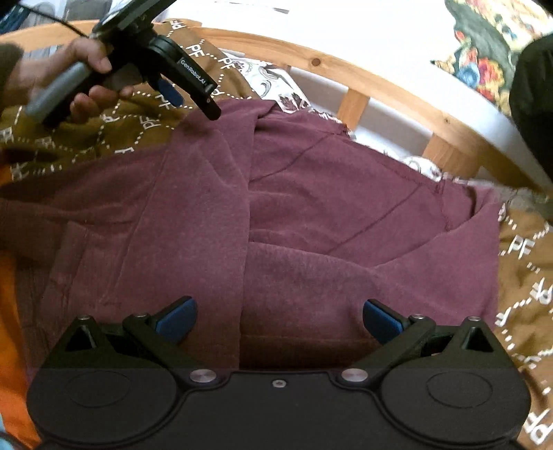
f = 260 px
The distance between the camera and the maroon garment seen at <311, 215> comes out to 0.26 m.
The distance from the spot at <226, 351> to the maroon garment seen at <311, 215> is 0.17 m.
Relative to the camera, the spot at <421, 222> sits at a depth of 0.26 m.
